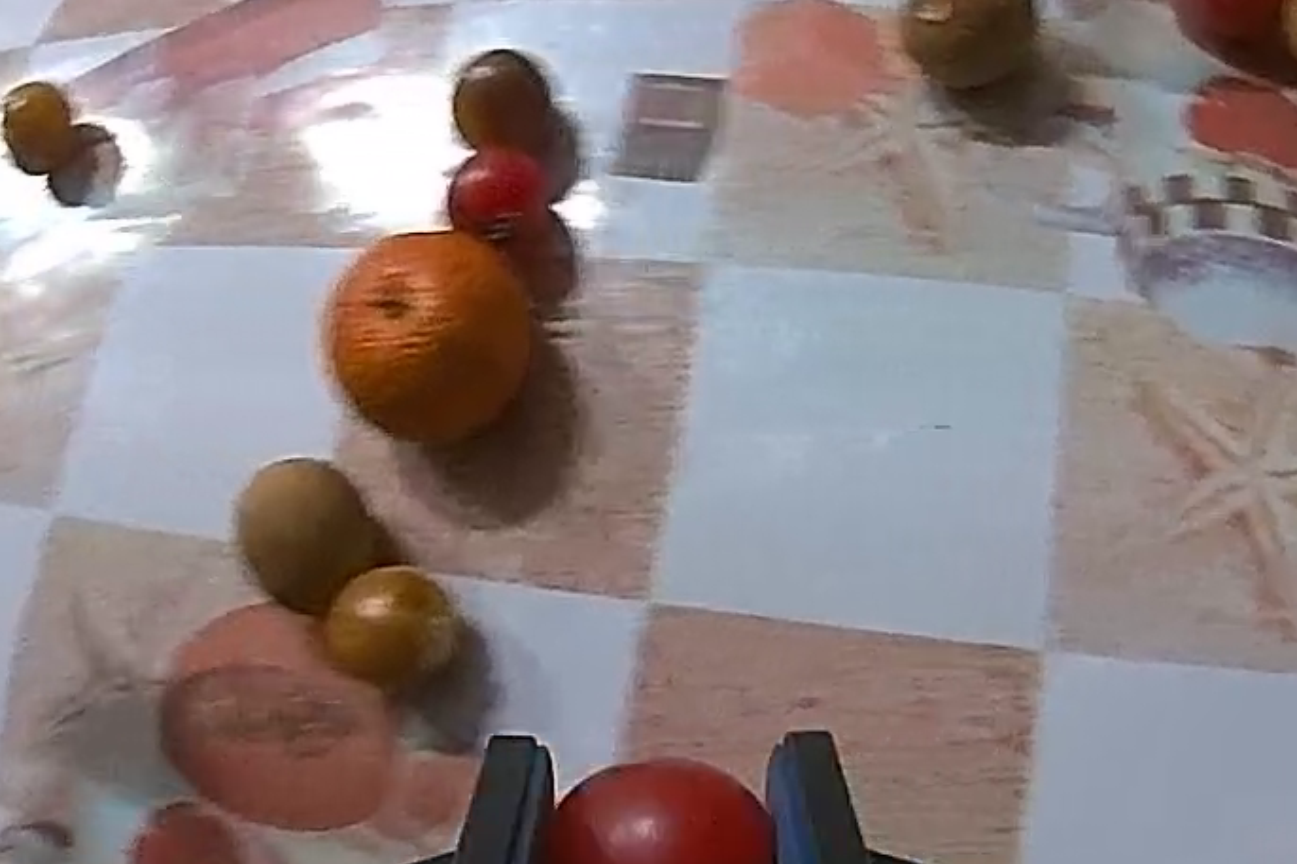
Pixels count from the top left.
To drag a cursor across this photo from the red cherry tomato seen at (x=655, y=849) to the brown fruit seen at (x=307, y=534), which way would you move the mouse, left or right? left
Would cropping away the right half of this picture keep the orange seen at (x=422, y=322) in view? yes
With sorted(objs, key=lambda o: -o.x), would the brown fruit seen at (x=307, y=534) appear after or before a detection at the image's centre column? after
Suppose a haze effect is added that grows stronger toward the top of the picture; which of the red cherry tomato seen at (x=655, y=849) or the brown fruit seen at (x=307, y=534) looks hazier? the brown fruit
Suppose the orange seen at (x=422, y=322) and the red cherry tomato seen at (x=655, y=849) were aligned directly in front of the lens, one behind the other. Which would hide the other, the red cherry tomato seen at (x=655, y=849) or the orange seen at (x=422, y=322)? the red cherry tomato
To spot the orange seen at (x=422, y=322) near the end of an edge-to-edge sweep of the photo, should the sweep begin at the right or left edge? right
